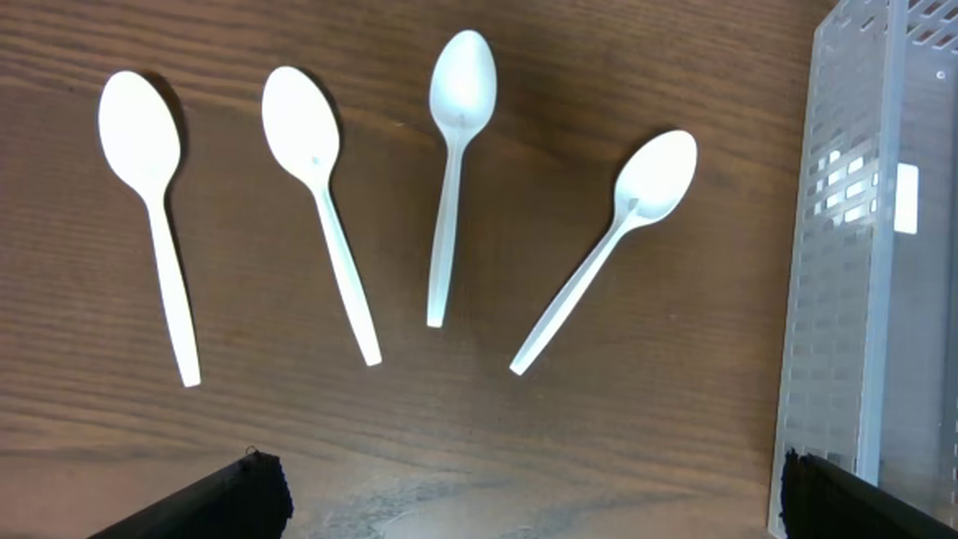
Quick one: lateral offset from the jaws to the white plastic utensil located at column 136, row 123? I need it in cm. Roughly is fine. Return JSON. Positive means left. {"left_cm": 21}
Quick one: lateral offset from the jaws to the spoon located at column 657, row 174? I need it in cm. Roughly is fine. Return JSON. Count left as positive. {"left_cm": -8}
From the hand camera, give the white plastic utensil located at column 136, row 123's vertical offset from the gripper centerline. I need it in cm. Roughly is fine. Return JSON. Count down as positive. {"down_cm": -3}
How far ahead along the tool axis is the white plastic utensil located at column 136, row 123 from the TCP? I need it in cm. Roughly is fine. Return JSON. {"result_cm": 22}
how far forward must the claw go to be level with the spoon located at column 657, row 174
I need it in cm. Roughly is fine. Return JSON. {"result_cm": 24}
